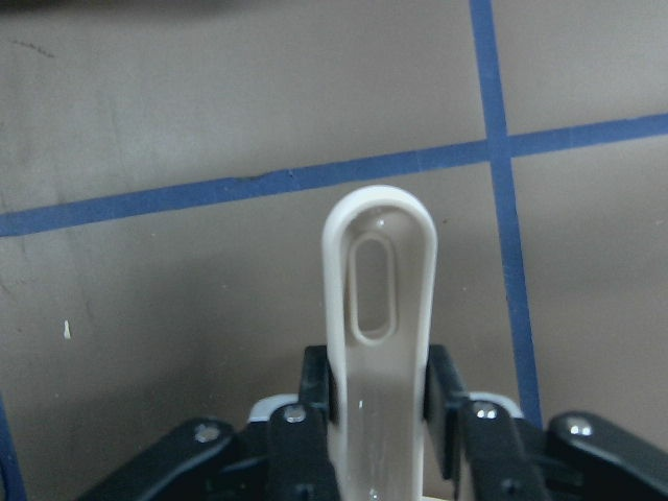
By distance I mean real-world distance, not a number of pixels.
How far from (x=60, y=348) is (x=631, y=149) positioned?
10.67 inches

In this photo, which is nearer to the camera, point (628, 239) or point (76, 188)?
point (76, 188)

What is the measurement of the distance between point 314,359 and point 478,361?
0.11 meters

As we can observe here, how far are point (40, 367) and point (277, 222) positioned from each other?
4.71 inches

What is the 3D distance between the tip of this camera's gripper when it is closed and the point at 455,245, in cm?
8.4

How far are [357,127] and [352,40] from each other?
3.7 cm

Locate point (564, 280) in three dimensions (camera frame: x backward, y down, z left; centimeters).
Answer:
(-22.7, 1.4, -10.3)

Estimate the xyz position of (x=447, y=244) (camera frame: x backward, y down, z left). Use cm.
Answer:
(-22.1, -0.2, -4.8)

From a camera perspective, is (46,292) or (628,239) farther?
(628,239)

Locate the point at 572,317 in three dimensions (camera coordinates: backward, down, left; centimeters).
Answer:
(-22.9, 3.2, -10.8)

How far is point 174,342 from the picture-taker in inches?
8.42

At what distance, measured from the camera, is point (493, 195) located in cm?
22.1

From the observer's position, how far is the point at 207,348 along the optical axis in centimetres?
21.5

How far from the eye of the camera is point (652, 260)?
230mm

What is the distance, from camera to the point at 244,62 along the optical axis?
207mm

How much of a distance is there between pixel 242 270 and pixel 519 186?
13.0 cm

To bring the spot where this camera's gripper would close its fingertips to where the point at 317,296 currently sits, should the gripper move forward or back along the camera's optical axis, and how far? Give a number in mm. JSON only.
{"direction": "forward", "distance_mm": 59}

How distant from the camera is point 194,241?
0.21 metres

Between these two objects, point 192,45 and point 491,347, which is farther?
point 491,347

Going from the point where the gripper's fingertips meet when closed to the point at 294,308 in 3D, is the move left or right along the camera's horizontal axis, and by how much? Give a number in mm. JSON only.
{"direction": "left", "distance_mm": 32}

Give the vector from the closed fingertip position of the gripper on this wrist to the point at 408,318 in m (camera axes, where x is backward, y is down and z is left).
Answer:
(0.011, -0.017, -0.009)

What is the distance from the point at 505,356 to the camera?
22.8 cm

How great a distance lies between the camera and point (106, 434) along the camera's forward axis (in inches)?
8.46

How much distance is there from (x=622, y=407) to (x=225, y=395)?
189mm

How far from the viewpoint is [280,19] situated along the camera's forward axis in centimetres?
20.6
